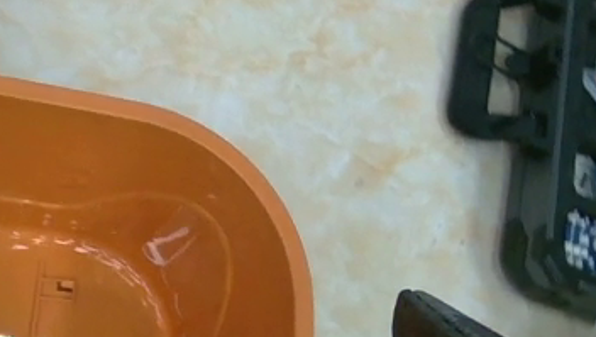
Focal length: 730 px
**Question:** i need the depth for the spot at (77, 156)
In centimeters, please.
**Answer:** 30.7 centimeters.

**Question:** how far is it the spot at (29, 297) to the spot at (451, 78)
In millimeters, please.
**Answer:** 355 millimeters.

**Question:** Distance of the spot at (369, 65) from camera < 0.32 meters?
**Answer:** No.

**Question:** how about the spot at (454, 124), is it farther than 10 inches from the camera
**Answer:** Yes.

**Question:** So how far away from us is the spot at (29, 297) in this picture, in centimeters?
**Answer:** 37.9 centimeters.

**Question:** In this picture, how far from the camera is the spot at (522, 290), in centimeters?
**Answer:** 52.0 centimeters.

